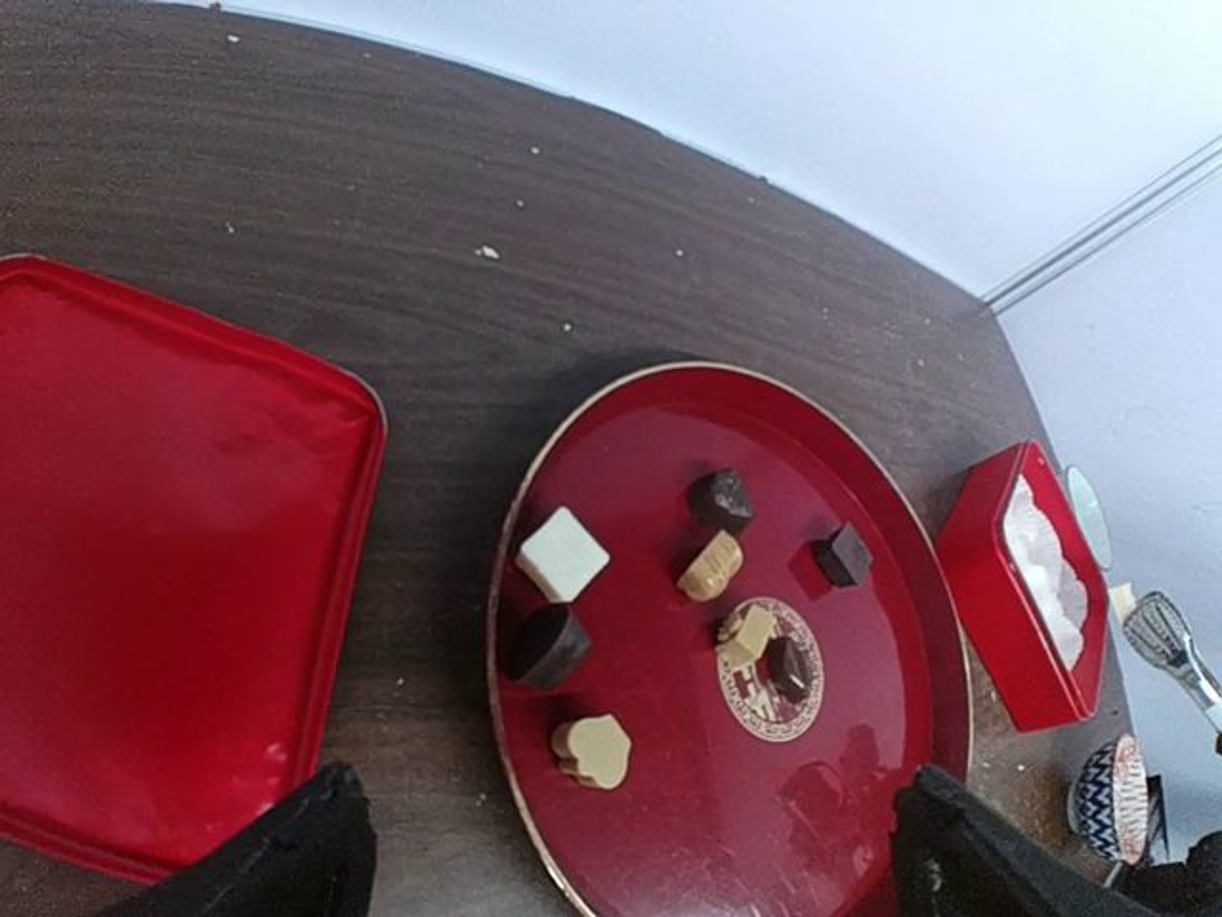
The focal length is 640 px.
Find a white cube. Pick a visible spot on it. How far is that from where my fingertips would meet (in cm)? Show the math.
Where the fingertips would meet: pixel (633, 810), depth: about 9.3 cm
White cube: pixel (562, 554), depth: about 23.5 cm
Forward = object depth - fingertip depth = 23.5 - 9.3 = 14.2 cm
Right of the fingertips: about -2.5 cm
Down from the fingertips: about -2.5 cm
Total distance = sqrt(forward^2 + right^2 + down^2) = sqrt(14.2^2 + (-2.5)^2 + (-2.5)^2) = 14.6 cm
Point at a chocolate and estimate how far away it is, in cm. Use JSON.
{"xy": [554, 644], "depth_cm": 20.4}
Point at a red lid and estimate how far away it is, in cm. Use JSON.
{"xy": [188, 459], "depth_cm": 18.6}
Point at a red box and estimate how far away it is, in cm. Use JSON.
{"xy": [1045, 696], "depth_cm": 38.2}
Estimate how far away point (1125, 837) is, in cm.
38.9
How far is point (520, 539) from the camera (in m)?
0.244
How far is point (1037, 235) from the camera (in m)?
0.693
